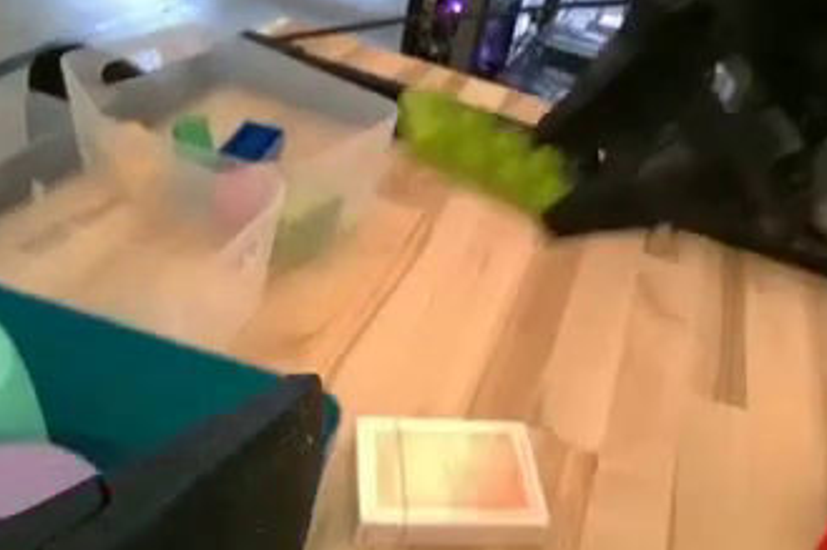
Q1. width of the flat card?
A1. about 91 mm

Q2. What distance separates the flat card from the camera?
A2. about 398 mm

